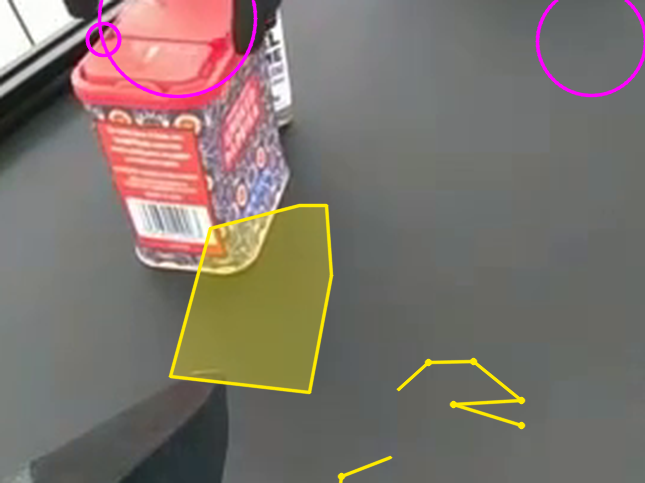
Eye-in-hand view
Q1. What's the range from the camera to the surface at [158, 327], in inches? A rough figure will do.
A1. around 11 inches

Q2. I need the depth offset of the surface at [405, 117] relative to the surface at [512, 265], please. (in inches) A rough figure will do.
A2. around 3 inches

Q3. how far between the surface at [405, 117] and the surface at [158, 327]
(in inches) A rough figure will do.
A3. around 6 inches

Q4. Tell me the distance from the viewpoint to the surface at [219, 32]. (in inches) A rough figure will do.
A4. around 10 inches

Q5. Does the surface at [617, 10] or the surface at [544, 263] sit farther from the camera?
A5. the surface at [617, 10]

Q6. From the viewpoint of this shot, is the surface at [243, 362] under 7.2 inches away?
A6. no

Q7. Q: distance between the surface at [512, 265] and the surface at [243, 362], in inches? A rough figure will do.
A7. around 4 inches

